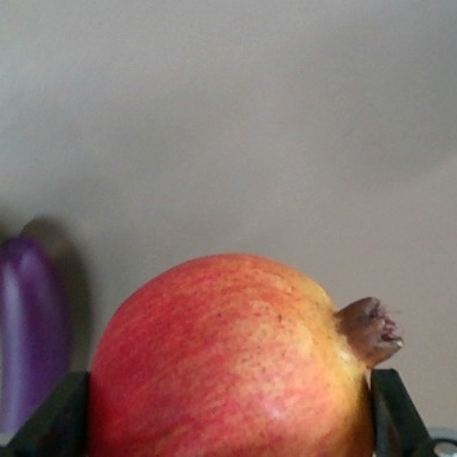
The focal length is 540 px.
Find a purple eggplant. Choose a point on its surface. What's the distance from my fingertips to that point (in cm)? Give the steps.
Where the fingertips would meet: pixel (230, 384), depth ~ 16.4 cm
Purple eggplant: pixel (27, 282), depth ~ 29.2 cm
Ahead = object depth - fingertip depth = 29.2 - 16.4 = 12.8 cm
Right of the fingertips ~ -12.0 cm
Down from the fingertips ~ -0.8 cm
Distance = sqrt(ahead**2 + right**2 + down**2) = sqrt(12.8**2 + (-12.0)**2 + (-0.8)**2) = 17.6 cm
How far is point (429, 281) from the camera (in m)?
0.36
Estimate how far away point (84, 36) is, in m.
0.29
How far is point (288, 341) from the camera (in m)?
0.12
